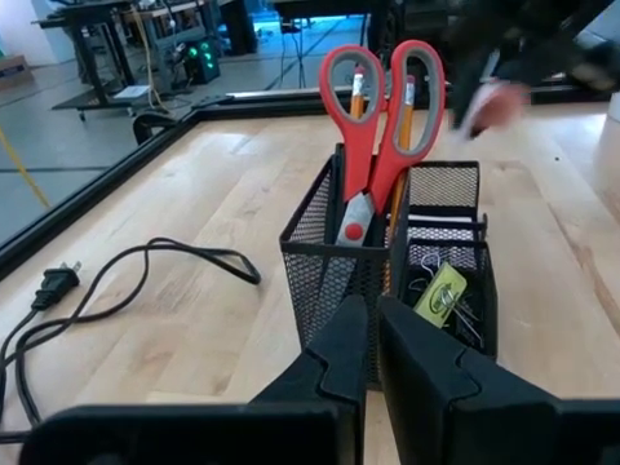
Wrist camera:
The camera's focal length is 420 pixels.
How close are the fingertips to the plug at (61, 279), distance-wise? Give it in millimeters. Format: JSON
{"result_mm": 335}
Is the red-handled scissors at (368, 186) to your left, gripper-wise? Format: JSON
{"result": false}
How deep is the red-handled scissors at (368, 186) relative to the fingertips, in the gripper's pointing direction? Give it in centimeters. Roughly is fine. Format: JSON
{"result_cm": 14}
